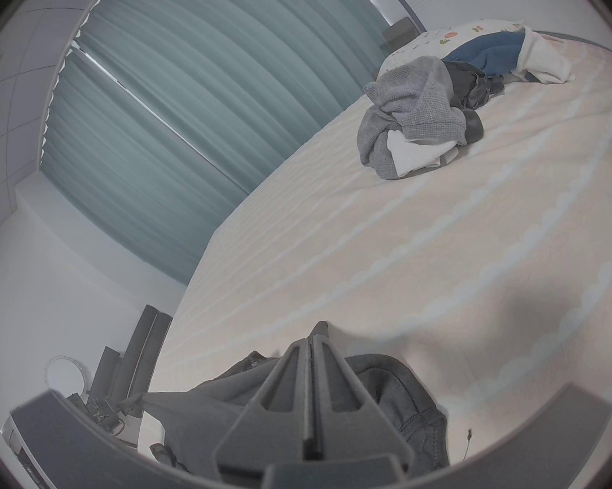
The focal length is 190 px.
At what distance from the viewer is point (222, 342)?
355mm

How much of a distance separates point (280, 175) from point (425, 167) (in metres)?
0.77

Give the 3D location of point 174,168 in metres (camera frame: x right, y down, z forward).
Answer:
(-1.113, -0.639, 1.304)

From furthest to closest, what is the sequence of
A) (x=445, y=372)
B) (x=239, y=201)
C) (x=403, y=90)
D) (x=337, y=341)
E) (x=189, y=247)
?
(x=189, y=247) > (x=239, y=201) > (x=403, y=90) > (x=337, y=341) > (x=445, y=372)

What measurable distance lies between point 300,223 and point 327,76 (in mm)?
1286

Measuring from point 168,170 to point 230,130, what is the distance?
2.151 ft

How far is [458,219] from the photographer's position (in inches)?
6.49

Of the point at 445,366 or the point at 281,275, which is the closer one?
the point at 445,366

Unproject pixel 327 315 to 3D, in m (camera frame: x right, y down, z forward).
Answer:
(0.026, 0.087, 0.220)

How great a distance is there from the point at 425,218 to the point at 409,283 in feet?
0.27

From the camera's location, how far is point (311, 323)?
22.8cm

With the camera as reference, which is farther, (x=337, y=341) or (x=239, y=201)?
(x=239, y=201)

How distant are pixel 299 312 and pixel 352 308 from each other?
0.285 ft

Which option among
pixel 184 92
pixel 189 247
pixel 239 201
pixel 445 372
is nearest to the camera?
pixel 445 372

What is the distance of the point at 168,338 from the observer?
0.68 meters

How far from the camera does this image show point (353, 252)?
25.2 centimetres

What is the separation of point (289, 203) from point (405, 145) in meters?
0.37

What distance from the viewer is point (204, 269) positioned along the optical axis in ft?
2.96

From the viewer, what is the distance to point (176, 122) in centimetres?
108.4

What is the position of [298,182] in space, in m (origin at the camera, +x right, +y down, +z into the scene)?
(-0.027, -0.213, 0.623)

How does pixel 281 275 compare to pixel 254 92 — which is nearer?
pixel 281 275

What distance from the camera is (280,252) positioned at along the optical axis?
0.41m

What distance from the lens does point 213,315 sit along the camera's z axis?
472mm
